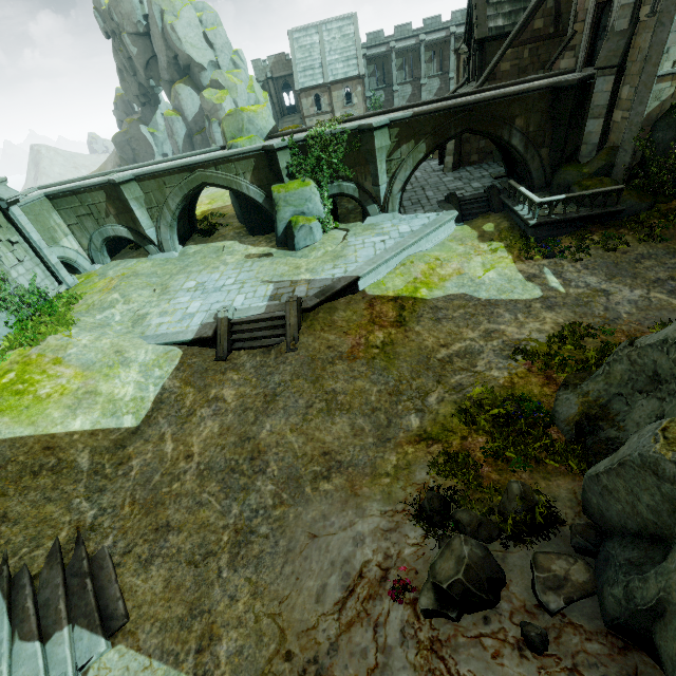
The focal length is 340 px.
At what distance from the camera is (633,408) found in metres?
7.25

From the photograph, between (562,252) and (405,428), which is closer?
(405,428)

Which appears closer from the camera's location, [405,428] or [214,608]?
[214,608]

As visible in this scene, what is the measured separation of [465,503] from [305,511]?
3957 millimetres

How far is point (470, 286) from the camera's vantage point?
15016 mm

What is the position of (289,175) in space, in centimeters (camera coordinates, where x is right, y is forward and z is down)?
(-267, 1875, -899)

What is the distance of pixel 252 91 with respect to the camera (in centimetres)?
4441

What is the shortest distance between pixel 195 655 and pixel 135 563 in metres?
2.79

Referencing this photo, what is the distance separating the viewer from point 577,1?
55.2 ft

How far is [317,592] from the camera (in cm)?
681

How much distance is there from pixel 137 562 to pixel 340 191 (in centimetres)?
1833

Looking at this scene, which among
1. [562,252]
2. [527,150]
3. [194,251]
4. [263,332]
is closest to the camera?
[263,332]

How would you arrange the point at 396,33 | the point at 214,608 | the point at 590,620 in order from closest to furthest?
1. the point at 590,620
2. the point at 214,608
3. the point at 396,33

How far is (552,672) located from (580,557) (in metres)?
1.74

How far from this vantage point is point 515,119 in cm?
1691

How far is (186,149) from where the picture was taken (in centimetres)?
4650

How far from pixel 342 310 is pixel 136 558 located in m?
10.3

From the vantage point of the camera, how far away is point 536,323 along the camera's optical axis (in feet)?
40.7

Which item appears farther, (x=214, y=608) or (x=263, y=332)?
(x=263, y=332)

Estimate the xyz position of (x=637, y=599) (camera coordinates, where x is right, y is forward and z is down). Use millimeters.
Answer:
(3407, 3846, 2974)

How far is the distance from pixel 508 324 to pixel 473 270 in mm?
4114

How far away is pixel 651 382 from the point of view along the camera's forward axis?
7047mm

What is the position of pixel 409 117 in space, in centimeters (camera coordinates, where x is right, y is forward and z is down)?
(358, 1697, -1106)
